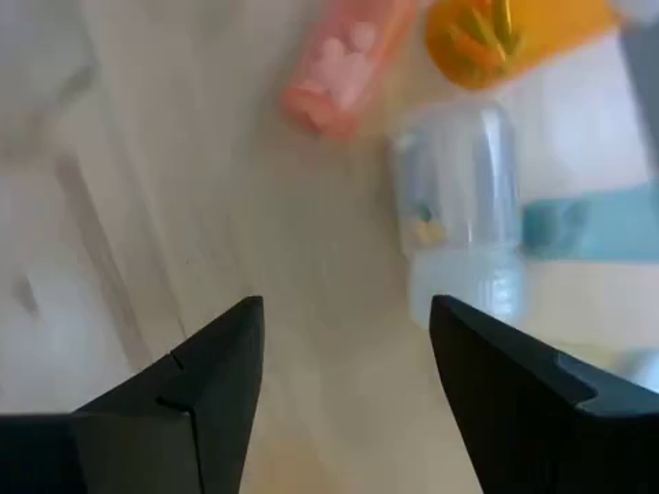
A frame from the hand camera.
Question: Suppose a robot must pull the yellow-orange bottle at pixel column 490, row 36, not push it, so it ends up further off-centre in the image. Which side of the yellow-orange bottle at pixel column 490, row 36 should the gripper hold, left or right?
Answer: Right.

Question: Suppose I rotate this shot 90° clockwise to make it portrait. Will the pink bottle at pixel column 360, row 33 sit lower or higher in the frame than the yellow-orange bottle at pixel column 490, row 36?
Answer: Higher.

